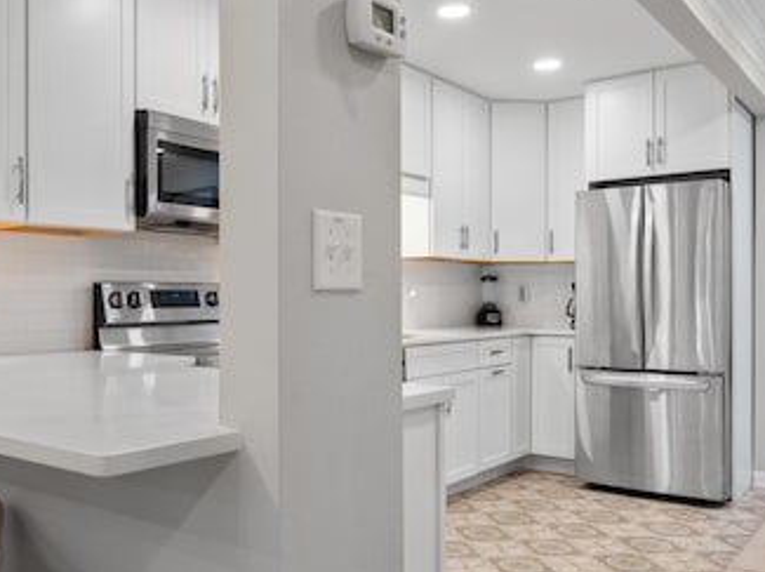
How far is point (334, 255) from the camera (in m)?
1.216
